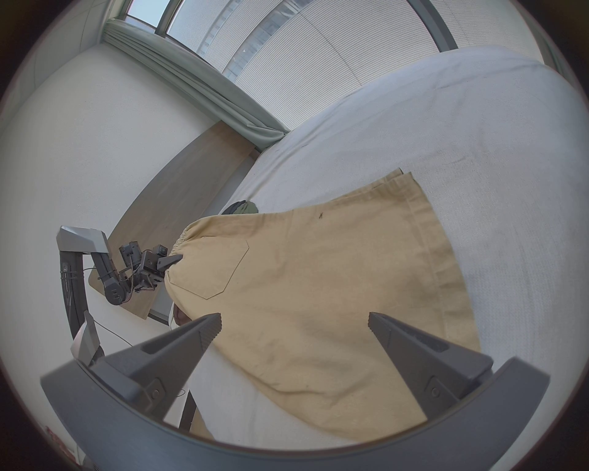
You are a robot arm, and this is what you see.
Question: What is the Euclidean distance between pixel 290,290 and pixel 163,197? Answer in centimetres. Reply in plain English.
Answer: It comes to 100.3 cm.

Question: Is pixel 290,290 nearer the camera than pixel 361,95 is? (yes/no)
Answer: yes

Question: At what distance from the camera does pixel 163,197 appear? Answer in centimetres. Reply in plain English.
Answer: About 76.7 cm.

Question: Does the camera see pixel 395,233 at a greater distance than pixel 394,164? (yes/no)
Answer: no

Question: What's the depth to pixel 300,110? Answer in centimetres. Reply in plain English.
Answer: 99.2 cm from the camera.

